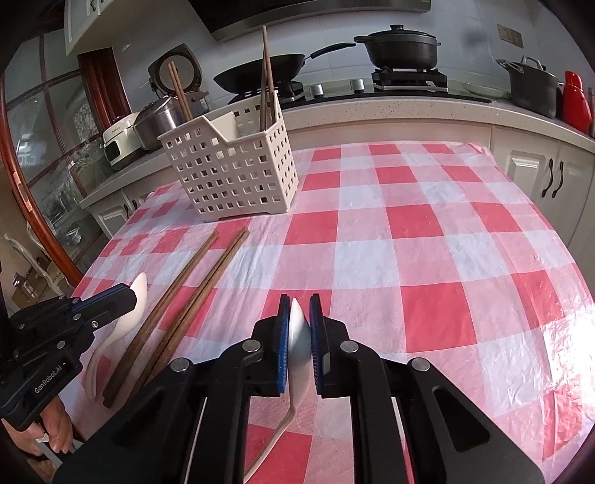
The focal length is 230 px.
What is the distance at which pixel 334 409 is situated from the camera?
0.114 metres

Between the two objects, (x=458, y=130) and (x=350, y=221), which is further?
(x=458, y=130)

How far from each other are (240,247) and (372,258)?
146mm

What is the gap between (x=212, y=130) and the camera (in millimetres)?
219

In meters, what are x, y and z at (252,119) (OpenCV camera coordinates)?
(-0.064, -0.174, 0.278)

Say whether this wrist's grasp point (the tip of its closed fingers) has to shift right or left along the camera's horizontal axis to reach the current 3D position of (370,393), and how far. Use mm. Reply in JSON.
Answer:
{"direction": "right", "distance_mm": 20}

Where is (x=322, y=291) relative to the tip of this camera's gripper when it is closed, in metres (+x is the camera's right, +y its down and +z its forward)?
(0.018, 0.001, 0.058)

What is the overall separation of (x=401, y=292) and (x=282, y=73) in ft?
2.192

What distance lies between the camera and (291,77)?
1.887 feet

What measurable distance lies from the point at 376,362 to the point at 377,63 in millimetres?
756

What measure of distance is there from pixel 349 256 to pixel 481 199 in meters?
0.201

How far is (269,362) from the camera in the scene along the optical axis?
74mm

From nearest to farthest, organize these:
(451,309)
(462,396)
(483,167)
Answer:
1. (462,396)
2. (451,309)
3. (483,167)

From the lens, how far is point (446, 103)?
0.317 m

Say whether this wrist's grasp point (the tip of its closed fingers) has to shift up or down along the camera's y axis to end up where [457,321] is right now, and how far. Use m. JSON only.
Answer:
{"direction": "down", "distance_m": 0.019}

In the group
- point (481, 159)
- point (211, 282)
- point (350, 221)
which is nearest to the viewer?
point (211, 282)

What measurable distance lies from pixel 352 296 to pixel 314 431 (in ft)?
0.346

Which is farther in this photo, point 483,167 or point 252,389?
point 483,167

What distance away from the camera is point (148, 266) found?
281mm

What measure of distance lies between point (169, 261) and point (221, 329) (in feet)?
0.501

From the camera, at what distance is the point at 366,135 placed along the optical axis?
1.376 feet

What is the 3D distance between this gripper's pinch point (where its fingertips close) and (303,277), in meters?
0.074

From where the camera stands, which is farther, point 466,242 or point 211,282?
point 211,282

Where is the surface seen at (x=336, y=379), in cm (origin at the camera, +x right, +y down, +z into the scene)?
(1.3, 4.5, 6.8)

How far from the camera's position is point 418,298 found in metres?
0.158

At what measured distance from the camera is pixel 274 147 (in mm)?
242

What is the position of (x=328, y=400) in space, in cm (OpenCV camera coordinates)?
(1.9, 9.7, 12.0)
